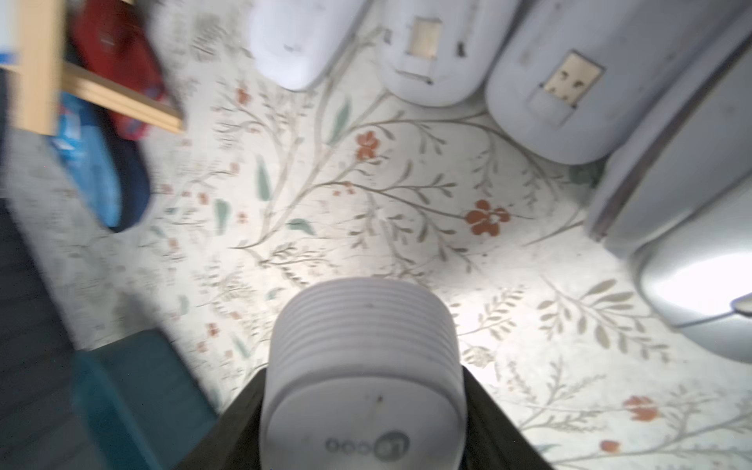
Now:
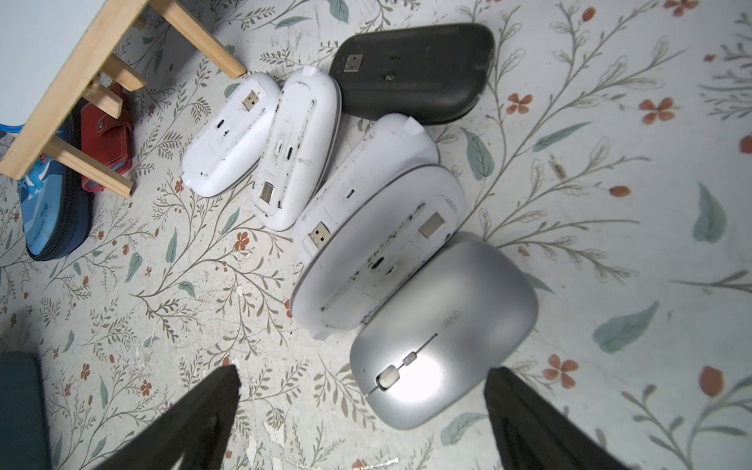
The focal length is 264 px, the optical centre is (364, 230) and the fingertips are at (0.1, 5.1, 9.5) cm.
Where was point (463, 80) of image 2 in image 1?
out of view
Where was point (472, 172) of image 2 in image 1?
out of view
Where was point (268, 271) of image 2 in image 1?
[424, 178]
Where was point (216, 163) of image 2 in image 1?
[311, 20]
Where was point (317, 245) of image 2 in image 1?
[566, 99]
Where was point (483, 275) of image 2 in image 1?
out of view
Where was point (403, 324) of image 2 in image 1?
out of view
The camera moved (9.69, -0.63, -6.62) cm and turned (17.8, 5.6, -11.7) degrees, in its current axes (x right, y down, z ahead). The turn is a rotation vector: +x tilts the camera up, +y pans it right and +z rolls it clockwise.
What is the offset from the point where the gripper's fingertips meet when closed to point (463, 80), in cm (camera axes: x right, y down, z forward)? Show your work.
In image 1: out of view, so can't triangulate
Depth by eye ≈ 14.5 cm
Right of the camera ≈ 5.5 cm
Down from the camera ≈ -7.7 cm
Offset = (right, down, depth) - fingertips = (5.5, -7.7, 14.5) - (0.1, 5.1, 9.5) = (5.4, -12.8, 5.0) cm
Between the fingers? no
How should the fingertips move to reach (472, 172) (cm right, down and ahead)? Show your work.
In image 1: out of view, so can't triangulate
Depth by eye ≈ 16.6 cm
Right of the camera ≈ 6.8 cm
Down from the camera ≈ -3.4 cm
Offset = (right, down, depth) - fingertips = (6.8, -3.4, 16.6) - (0.1, 5.1, 9.5) = (6.7, -8.5, 7.1) cm
Between the fingers? no
